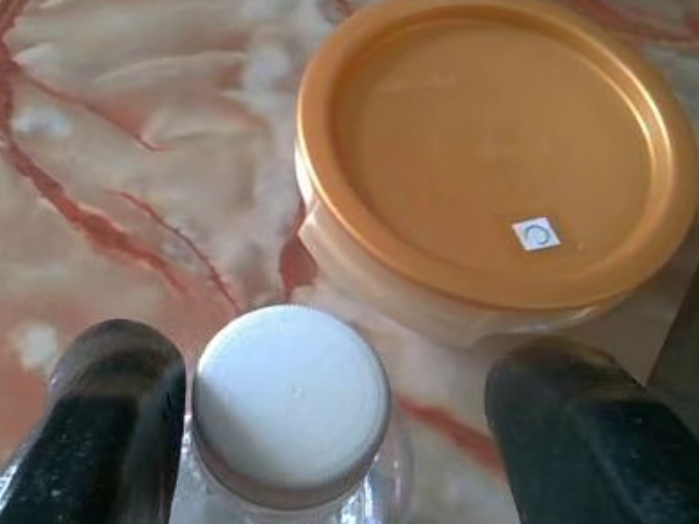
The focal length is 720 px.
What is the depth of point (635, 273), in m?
0.207
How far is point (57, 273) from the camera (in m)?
0.253
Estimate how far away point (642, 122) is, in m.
0.238
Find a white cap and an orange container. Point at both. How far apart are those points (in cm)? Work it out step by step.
White cap: at (291, 401), depth ~ 9.9 cm
Orange container: at (496, 152), depth ~ 22.9 cm
Offset across the image ~ 9.3 cm
Depth offset = 22.9 - 9.9 = 13.0 cm
Straight-line distance = sqrt(offset across the image**2 + depth offset**2) = sqrt(9.3**2 + 13.0**2) = 16.0 cm
